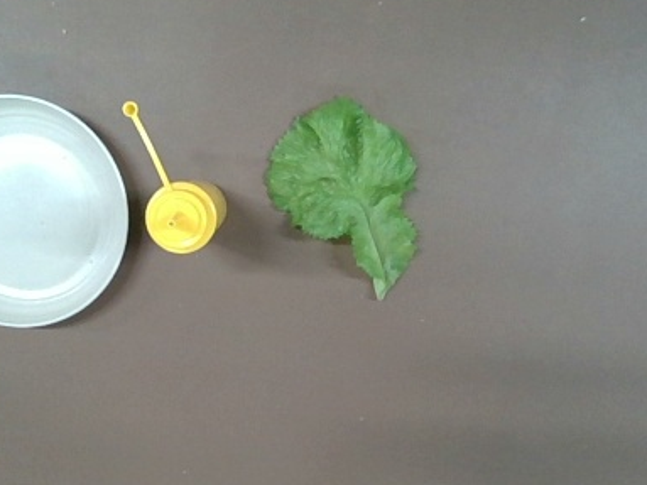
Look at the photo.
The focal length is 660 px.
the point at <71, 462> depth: 58 centimetres.
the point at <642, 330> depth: 60 centimetres.
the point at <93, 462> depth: 58 centimetres.
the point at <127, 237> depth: 57 centimetres.
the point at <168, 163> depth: 56 centimetres.
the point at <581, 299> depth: 60 centimetres.
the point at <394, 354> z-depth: 59 centimetres.
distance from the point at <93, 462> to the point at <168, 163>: 29 centimetres.
